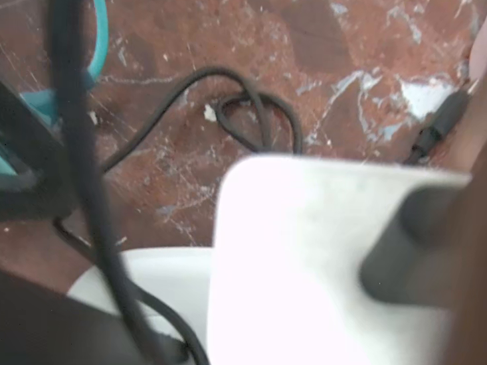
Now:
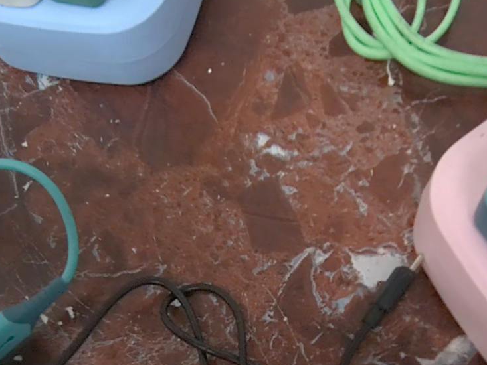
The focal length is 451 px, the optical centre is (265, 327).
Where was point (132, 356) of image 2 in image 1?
[162, 169]
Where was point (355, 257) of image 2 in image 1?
[406, 85]
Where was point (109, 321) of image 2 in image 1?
[137, 131]
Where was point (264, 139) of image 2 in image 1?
out of view
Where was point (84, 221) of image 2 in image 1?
[108, 21]
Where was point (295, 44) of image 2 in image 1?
out of view
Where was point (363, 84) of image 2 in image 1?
out of view
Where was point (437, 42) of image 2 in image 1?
out of view
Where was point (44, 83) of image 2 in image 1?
out of view
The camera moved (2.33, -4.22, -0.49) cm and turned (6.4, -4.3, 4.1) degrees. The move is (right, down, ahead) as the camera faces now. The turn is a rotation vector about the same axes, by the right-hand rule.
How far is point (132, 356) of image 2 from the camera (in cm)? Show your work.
In image 1: (162, 169)
Lens distortion: small, but non-square pixels can throw off triangulation
Depth ≈ 17.0 cm
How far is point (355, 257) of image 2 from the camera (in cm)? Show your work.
In image 1: (406, 85)
Lens distortion: small, but non-square pixels can throw off triangulation
Depth ≈ 17.1 cm
